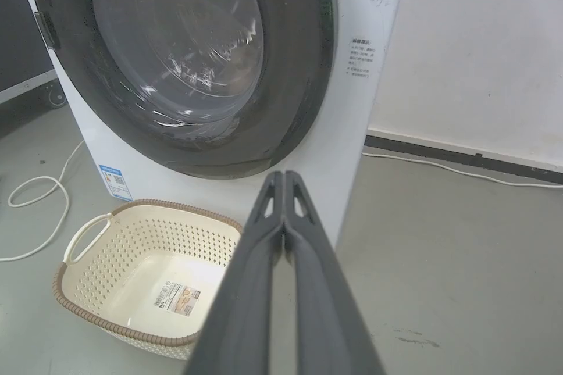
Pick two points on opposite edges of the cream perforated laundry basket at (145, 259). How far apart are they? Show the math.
Real size ≈ 25.5 cm
Endpoints: (114, 335), (170, 202)
Size in the image = √((170 - 114)² + (335 - 202)²) = 144 px
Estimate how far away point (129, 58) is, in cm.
51.5
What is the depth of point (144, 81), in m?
0.534
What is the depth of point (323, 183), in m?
0.502
